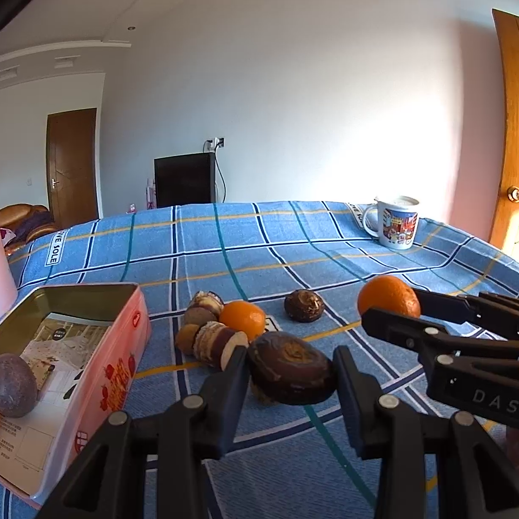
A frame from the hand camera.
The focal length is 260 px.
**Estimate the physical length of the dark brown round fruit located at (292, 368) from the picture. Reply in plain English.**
The true length of the dark brown round fruit located at (292, 368), not its pixel size, is 1.7 inches.

